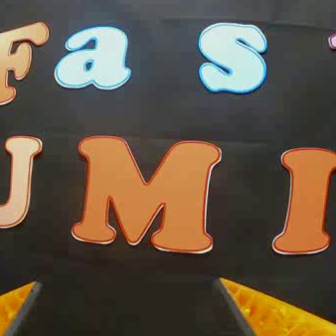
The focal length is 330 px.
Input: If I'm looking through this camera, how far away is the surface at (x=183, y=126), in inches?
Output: approximately 32.4 inches
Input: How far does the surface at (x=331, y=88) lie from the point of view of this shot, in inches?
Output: approximately 31.1 inches
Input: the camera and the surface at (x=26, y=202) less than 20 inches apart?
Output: no
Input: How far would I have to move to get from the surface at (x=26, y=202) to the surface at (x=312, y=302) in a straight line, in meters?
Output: approximately 0.827 meters
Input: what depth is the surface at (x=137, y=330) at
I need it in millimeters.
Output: approximately 742 millimeters
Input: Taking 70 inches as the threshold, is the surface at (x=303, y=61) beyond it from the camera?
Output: no
